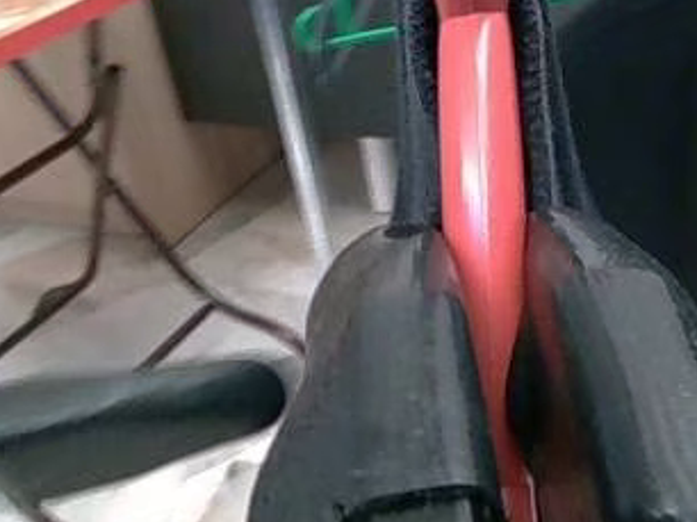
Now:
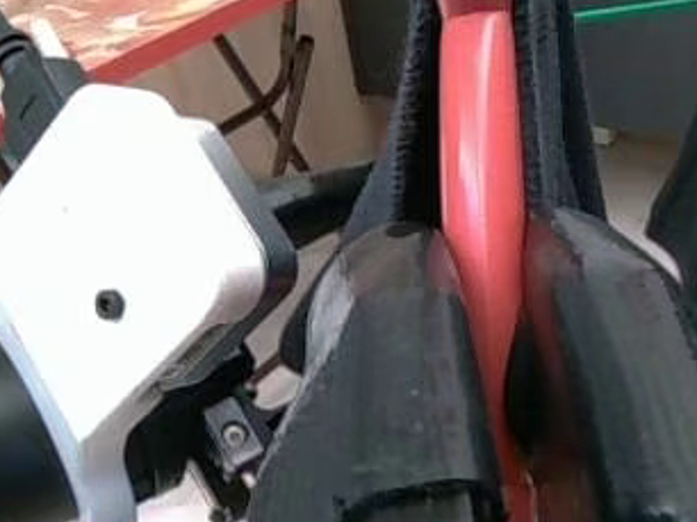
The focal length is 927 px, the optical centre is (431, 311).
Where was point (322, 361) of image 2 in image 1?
on the gripper
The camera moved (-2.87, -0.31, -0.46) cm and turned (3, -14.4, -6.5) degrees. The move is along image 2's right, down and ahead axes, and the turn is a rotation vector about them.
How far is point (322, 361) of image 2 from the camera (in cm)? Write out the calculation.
In image 1: it moves with the camera, so can't triangulate
Depth by eye ≈ 7.5 cm
